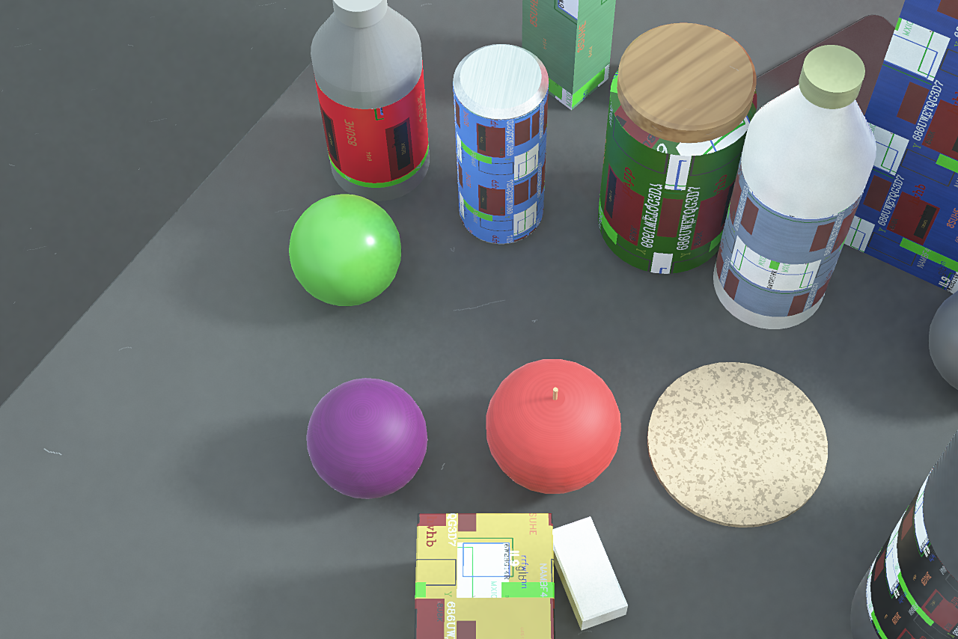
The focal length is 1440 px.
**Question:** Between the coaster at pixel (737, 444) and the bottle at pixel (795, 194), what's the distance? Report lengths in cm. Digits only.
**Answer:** 15.8

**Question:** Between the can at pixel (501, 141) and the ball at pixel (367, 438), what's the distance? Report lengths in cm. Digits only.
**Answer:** 18.1

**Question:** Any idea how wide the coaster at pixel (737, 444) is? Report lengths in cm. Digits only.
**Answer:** 10.2

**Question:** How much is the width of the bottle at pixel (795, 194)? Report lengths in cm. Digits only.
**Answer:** 6.6

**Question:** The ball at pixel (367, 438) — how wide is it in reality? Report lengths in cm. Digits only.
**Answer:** 6.5

